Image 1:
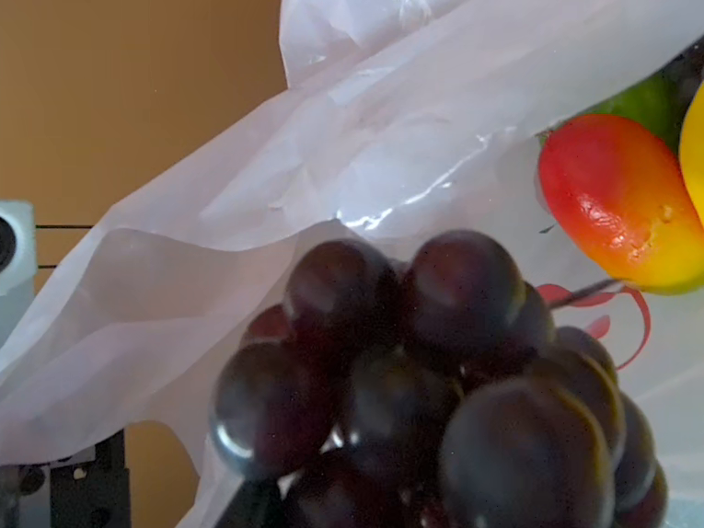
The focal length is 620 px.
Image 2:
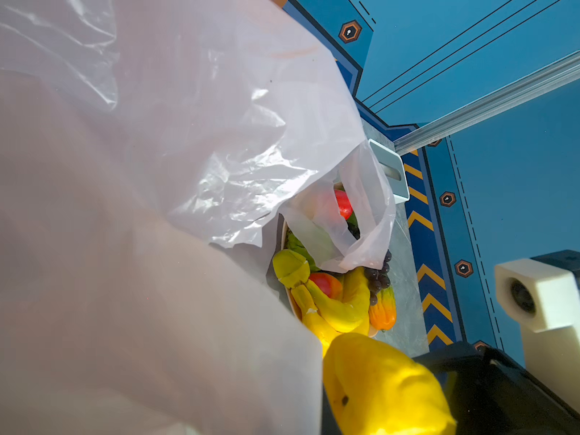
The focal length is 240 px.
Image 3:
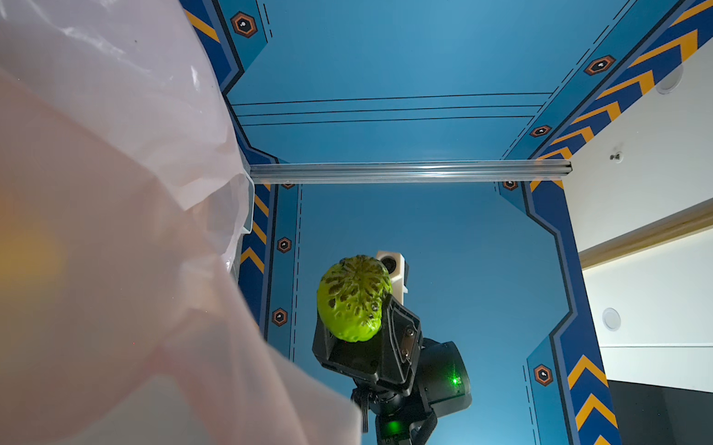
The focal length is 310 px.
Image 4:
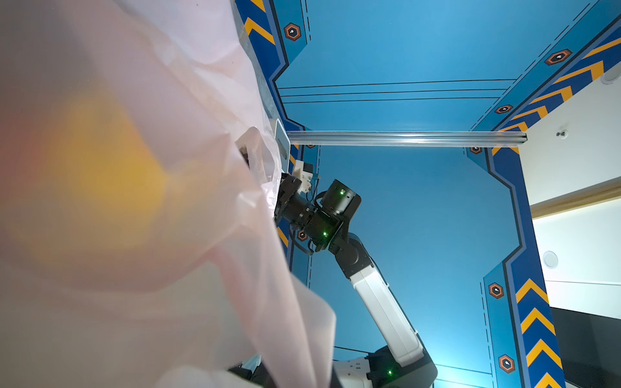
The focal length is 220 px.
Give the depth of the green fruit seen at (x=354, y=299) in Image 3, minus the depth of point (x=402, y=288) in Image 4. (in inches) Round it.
-20 in
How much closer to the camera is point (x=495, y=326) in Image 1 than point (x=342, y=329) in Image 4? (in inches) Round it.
27 in
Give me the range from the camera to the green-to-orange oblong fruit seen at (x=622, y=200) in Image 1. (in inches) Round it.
9 in
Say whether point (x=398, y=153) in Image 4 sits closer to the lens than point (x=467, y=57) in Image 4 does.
no
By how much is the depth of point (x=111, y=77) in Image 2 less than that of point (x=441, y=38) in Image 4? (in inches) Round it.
17 in
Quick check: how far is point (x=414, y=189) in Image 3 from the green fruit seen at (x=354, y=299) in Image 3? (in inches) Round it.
30 in
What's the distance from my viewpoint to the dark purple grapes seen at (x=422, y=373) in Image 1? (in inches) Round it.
4 in
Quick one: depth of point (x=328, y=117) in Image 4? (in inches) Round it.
35 in
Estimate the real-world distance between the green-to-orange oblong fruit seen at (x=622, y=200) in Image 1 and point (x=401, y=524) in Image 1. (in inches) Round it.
7 in
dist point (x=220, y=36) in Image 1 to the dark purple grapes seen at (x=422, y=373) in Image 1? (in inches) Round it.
21 in
